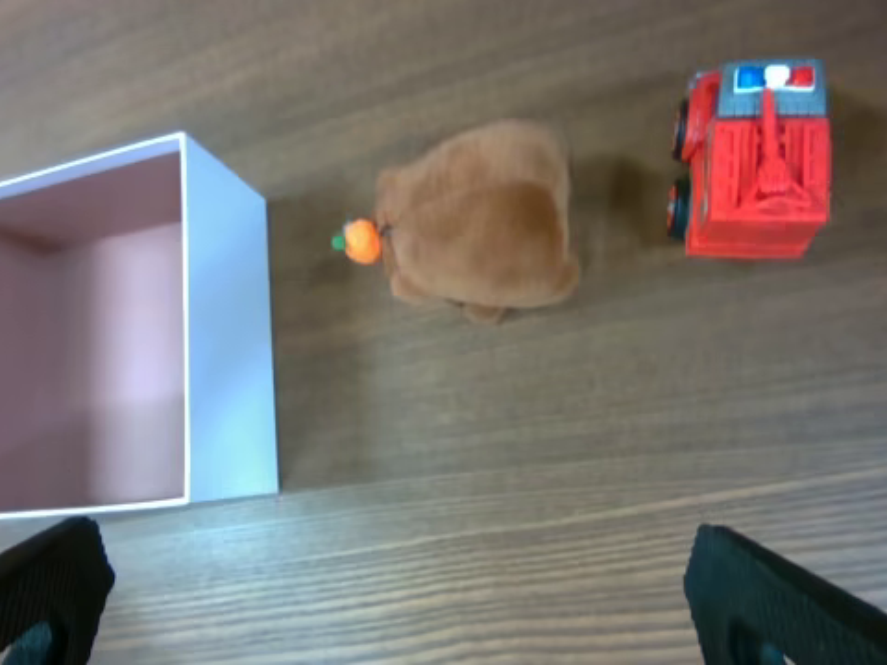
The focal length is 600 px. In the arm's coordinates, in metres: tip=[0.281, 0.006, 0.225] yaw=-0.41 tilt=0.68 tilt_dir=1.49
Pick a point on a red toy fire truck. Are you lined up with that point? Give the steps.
Red toy fire truck: pixel (747, 204)
Spot straight below the gripper: (512, 486)
Error right in the picture ≈ 0.107 m
Error up in the picture ≈ 0.120 m
Picture right, in the arm's axes = (cos(yaw), sin(yaw)) = (cos(-0.41), sin(-0.41)) = (0.917, -0.399)
Picture up, in the arm's axes = (-sin(yaw), cos(yaw)) = (0.399, 0.917)
Move = error right · picture right + error up · picture up = 0.107 · (0.917, -0.399) + 0.120 · (0.399, 0.917) = (0.146, 0.067) m
New position = tip + move = (0.281, 0.006) + (0.146, 0.067) = (0.427, 0.073) m
Length of the move = √(0.146² + 0.067²) = 0.161 m
Lined up (within 0.02 m)? 0.161 ≥ 0.02, so no
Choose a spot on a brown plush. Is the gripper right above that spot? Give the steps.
Brown plush: pixel (472, 204)
Spot straight below the gripper: (512, 486)
Error right in the picture ≈ -0.007 m
Error up in the picture ≈ 0.124 m
Picture right, in the arm's axes = (cos(yaw), sin(yaw)) = (cos(-0.41), sin(-0.41)) = (0.917, -0.399)
Picture up, in the arm's axes = (-sin(yaw), cos(yaw)) = (0.399, 0.917)
Move = error right · picture right + error up · picture up = -0.007 · (0.917, -0.399) + 0.124 · (0.399, 0.917) = (0.043, 0.117) m
New position = tip + move = (0.281, 0.006) + (0.043, 0.117) = (0.324, 0.123) m
Length of the move = √(0.043² + 0.117²) = 0.125 m
Lined up (within 0.02 m)? 0.125 ≥ 0.02, so no
